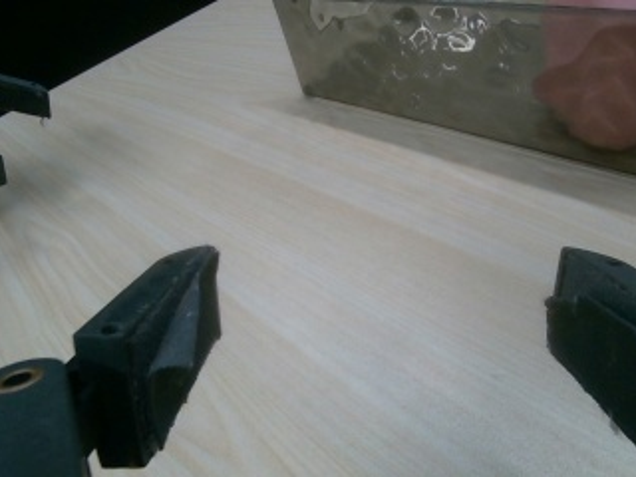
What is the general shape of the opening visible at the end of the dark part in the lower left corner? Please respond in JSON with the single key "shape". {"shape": "round"}
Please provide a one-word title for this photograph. Gripper
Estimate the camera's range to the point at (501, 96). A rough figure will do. About 22 centimetres from the camera.
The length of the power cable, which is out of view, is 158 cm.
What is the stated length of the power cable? The stated length of the power cable is 158 cm.
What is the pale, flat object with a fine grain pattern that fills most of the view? A wood-grain surface
